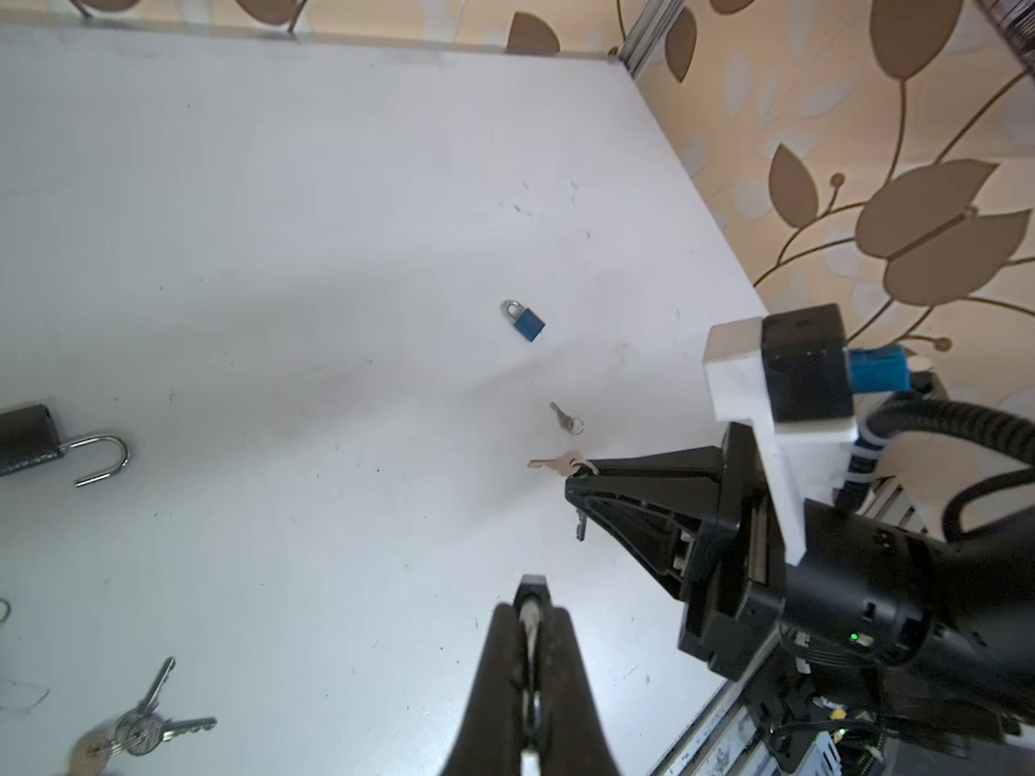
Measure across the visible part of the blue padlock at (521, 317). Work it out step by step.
Actual size: about 4.6 cm
Edge pixels: (504, 302), (538, 333)
Apparent size = sqrt((538 - 504)^2 + (333 - 302)^2) = 46 px
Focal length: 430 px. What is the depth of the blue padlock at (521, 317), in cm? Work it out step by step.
Distance from the camera = focal length * actual size / apparent size = 430 * 4.6 / 46 = 43.0 cm
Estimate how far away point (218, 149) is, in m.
0.367
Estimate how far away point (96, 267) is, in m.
0.302
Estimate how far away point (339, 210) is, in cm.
39.3
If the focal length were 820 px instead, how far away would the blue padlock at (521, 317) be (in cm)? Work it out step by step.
Distance from the camera = focal length * actual size / apparent size = 820 * 4.6 / 46 = 82.0 cm
